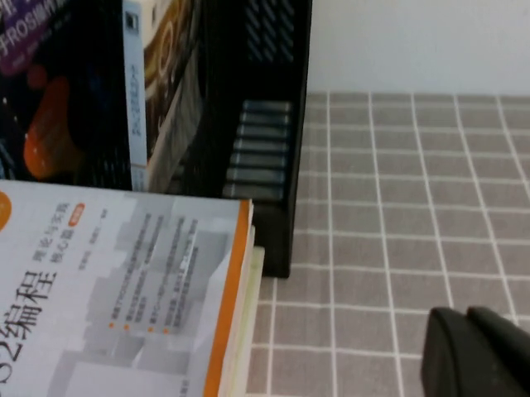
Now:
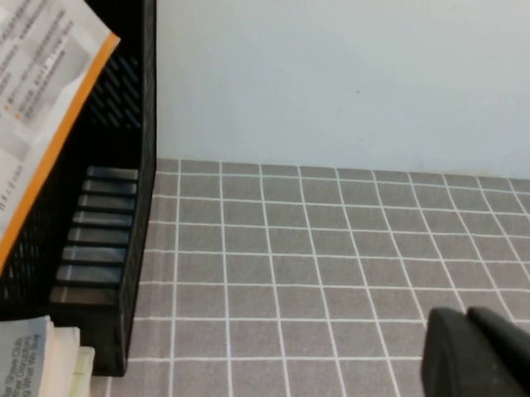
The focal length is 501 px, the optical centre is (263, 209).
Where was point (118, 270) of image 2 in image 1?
[279, 189]
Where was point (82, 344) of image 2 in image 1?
[256, 243]
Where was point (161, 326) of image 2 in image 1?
[319, 238]
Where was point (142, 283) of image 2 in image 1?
[298, 201]
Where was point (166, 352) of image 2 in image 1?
[325, 260]
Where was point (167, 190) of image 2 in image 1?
[317, 121]
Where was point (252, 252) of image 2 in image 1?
[405, 177]
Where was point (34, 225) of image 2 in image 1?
[208, 141]
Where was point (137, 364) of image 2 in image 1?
[298, 269]
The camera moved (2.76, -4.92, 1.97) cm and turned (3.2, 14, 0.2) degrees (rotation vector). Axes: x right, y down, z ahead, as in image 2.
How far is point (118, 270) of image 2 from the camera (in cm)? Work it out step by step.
Match in image 1: (279, 189)
Lens distortion: small
Corrected for the turn = (279, 189) rotated by (-3.2, -14, -0.2) degrees = (155, 217)
Disparity in y = 217 − 270 = -53 px
Pixels from centre = 217 − 209 = 8 px
Depth = (focal length × move down − pixels from centre × move ahead) ÷ disparity = (501 × (-4.92) − 8 × 1.97) ÷ (-53) = (-2464.92 − 15.76) ÷ (-53) = -2480.68 ÷ (-53) = 46.8 cm
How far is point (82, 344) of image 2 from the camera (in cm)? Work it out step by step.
Match in image 1: (256, 243)
Lens distortion: small
Corrected for the turn = (256, 243) rotated by (-3.2, -14, -0.2) degrees = (130, 273)
Disparity in y = 273 − 344 = -71 px
Pixels from centre = 273 − 209 = 64 px
Depth = (focal length × move down − pixels from centre × move ahead) ÷ disparity = (501 × (-4.92) − 64 × 1.97) ÷ (-71) = (-2464.92 − 126.08) ÷ (-71) = -2591 ÷ (-71) = 36.5 cm
